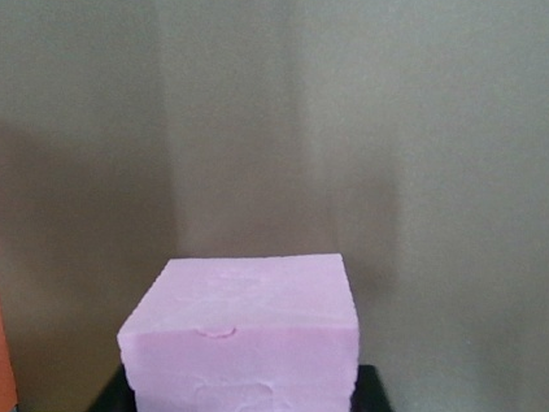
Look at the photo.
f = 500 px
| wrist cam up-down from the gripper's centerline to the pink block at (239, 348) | 0.031 metres up |
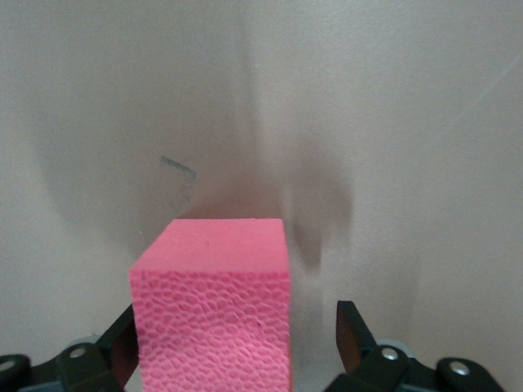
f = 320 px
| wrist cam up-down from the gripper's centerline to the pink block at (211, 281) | 0.037 metres up |
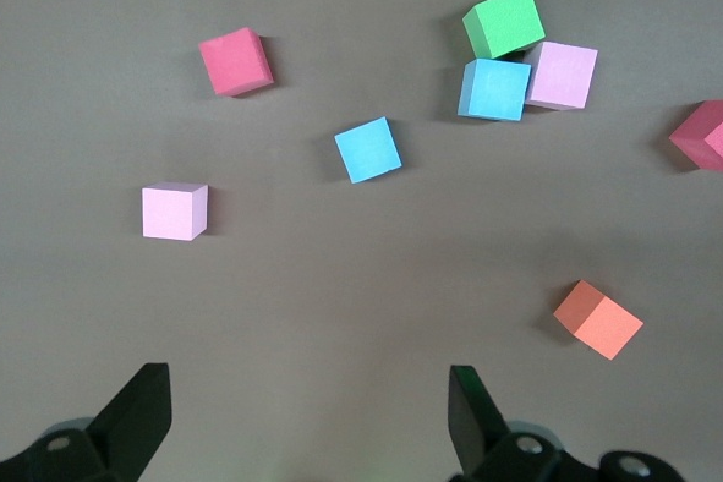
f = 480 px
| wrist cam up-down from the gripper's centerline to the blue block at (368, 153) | 0.096 metres up |
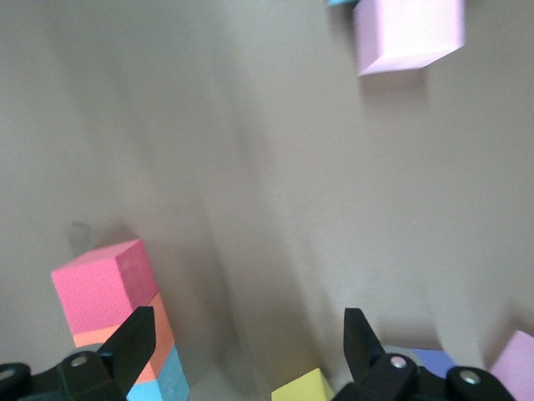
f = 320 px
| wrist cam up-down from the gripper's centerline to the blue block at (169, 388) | 0.130 metres down |
